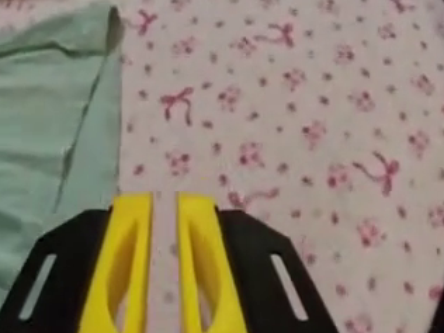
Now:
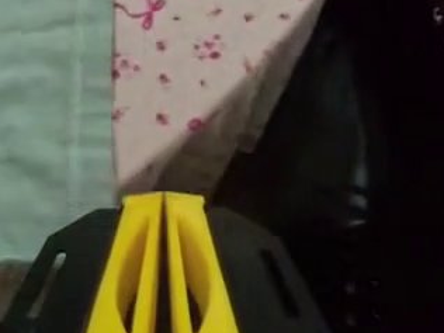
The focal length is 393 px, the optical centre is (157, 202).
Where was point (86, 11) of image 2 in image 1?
out of view
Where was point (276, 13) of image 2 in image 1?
out of view
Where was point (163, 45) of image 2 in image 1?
out of view
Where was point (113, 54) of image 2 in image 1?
out of view
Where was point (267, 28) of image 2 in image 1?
out of view
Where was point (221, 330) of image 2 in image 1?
moved
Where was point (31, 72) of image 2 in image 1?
out of view
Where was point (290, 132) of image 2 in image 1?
hidden
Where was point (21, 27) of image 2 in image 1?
out of view
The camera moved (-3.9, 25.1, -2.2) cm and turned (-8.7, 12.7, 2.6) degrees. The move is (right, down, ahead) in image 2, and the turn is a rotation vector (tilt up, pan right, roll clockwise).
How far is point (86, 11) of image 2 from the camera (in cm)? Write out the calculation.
Same point in image 1: out of view, so can't triangulate
Depth ~ 22.8 cm
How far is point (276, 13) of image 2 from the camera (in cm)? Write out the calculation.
Same point in image 1: out of view, so can't triangulate
Depth ~ 23.5 cm
